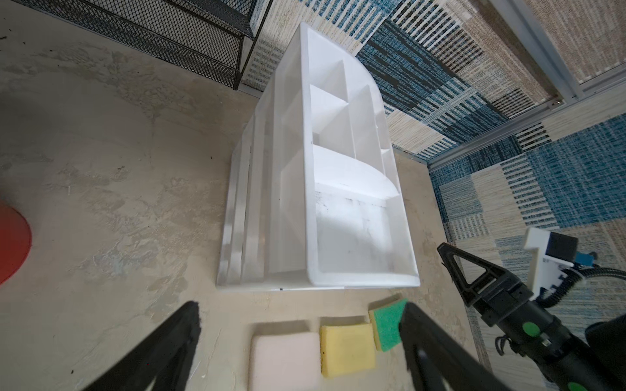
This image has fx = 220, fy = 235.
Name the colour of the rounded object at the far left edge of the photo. Red-orange
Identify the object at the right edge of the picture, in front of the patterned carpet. It is a black robot arm with a gripper on its end.
What's the distance between the gripper's fingertips and the spot at [339, 203]? (Unit: cm) 14.8
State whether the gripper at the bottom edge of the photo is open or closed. The gripper is open, with its two fingers spread apart.
